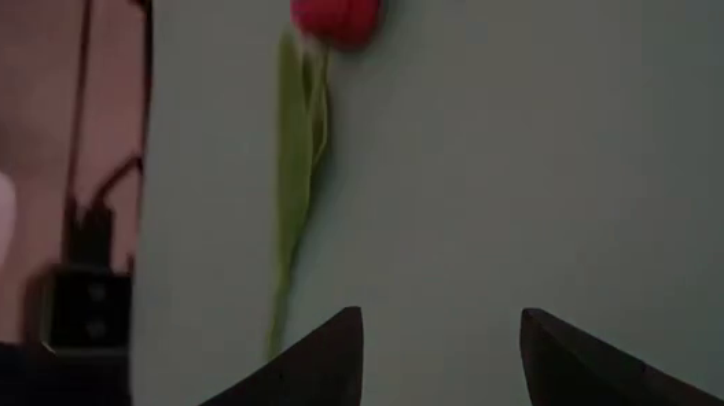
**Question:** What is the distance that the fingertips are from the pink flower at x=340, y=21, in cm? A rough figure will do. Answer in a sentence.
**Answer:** It's 15 cm.

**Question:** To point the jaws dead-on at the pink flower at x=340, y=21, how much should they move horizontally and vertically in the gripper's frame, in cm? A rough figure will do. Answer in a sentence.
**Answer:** Move 4 cm left and 8 cm up.

